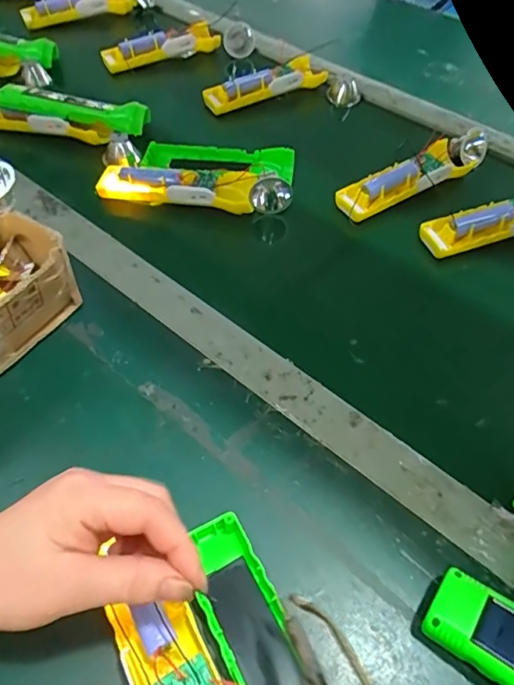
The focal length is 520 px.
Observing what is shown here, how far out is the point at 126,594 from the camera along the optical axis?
23.4 cm

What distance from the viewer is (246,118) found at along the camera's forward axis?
68.5 centimetres

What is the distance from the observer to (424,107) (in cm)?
67.0

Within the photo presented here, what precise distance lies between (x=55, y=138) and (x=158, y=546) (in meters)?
0.54

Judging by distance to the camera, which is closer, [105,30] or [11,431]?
[11,431]

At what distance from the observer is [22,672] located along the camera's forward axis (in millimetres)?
291

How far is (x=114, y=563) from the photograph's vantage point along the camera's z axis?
23.5 cm

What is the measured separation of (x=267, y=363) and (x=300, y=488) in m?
0.11

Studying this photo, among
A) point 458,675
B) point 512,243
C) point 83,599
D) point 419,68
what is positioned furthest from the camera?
point 419,68

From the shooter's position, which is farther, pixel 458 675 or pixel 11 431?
pixel 11 431

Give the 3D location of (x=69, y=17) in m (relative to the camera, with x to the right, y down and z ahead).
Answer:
(-0.285, -0.496, 0.788)

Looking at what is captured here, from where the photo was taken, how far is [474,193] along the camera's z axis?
566 mm

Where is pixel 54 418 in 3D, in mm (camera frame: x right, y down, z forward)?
(-152, 57, 388)

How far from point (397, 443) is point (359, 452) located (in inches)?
1.16

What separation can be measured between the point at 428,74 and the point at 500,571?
26.27 inches

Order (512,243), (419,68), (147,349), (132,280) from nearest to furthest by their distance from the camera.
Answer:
1. (147,349)
2. (132,280)
3. (512,243)
4. (419,68)

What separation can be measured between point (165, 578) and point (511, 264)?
1.430 ft

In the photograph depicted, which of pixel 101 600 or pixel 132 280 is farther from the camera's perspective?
pixel 132 280

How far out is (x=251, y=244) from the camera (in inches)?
22.34

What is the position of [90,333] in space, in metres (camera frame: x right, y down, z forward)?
(-0.140, -0.008, 0.433)

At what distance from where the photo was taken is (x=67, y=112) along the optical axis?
0.58 m

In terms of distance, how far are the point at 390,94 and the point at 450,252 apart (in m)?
0.30

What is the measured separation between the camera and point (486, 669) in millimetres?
280
